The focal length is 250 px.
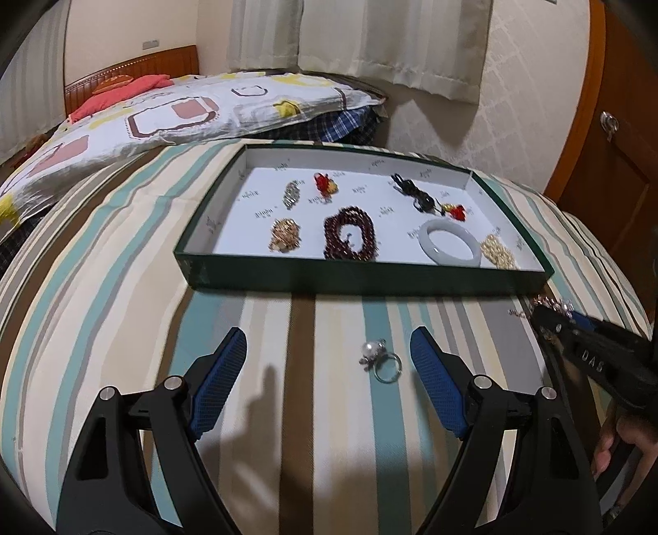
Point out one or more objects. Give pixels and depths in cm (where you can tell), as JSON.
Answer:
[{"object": "pearl ring", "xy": [381, 360]}, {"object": "gold chain", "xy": [284, 235]}, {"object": "green tray", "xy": [361, 280], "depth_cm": 16.9}, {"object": "patterned quilt", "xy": [165, 111], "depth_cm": 49.4}, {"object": "wooden door", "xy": [616, 143]}, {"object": "jade bangle", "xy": [450, 246]}]

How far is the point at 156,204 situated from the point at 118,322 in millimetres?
160

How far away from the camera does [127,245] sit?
0.191 m

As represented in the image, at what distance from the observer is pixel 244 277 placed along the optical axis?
0.164 m

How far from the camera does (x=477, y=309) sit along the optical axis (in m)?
0.184

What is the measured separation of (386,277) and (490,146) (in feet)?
2.848

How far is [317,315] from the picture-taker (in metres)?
0.168

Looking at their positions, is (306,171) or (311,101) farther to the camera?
(311,101)

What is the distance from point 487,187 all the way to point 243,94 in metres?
0.741

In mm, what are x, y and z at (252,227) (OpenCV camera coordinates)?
(-70, -35, 225)

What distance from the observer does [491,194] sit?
0.926 ft

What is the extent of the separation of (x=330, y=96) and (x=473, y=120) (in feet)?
1.694

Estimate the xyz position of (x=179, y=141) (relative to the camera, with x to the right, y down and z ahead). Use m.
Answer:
(-0.353, -0.293, 0.470)

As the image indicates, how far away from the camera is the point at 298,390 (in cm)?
13.1

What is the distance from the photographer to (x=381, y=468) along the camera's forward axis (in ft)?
0.331

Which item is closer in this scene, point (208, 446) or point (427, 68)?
point (208, 446)

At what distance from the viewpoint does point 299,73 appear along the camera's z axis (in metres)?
1.011

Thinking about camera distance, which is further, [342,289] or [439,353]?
[342,289]
